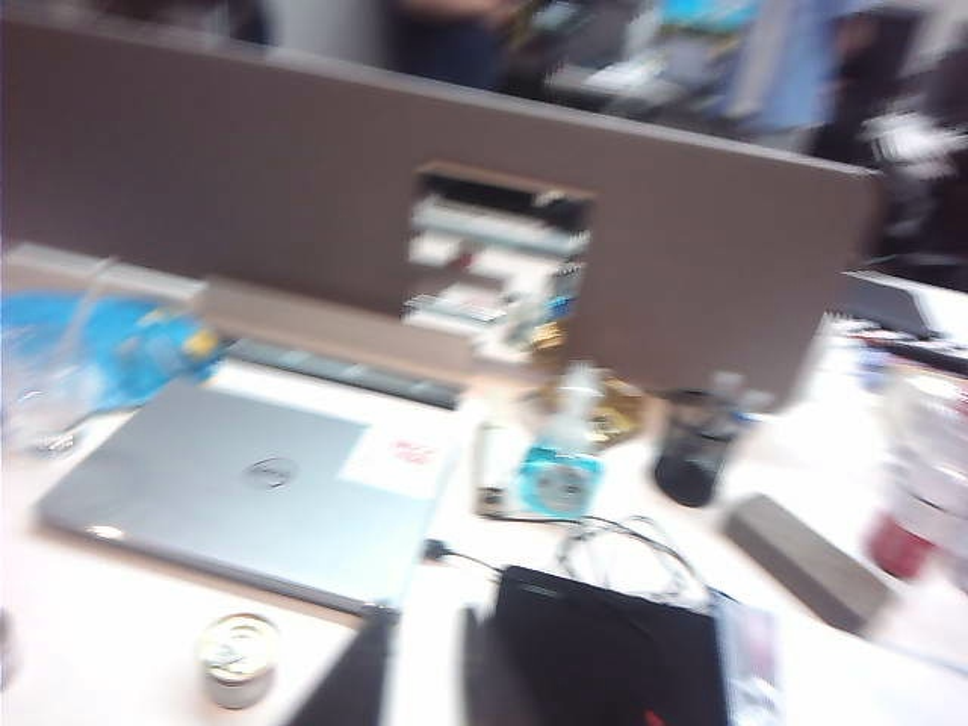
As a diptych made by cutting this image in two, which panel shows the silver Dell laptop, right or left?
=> left
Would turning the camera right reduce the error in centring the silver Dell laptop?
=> no
